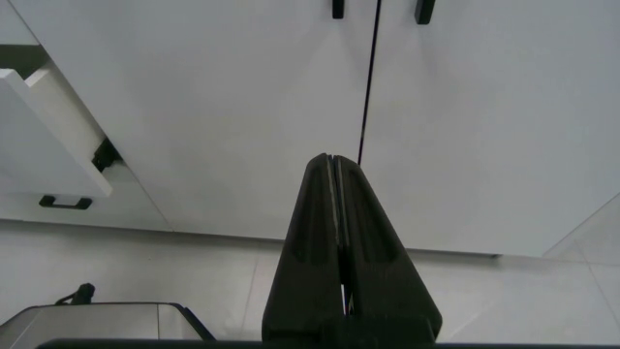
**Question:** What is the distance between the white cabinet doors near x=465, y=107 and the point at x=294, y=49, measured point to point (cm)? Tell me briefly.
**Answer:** Looks like 23.8cm.

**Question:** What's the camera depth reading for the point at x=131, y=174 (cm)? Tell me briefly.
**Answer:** Estimated at 57.5cm.

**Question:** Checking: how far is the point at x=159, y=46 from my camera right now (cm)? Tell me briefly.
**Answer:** That's 37.3cm.

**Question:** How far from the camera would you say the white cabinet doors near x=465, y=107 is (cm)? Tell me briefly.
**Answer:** Maybe 42.3cm.

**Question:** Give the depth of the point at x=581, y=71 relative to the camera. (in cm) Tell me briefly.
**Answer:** That's 37.8cm.

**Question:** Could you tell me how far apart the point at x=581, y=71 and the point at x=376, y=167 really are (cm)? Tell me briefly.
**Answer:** Somewhere around 28.3cm.

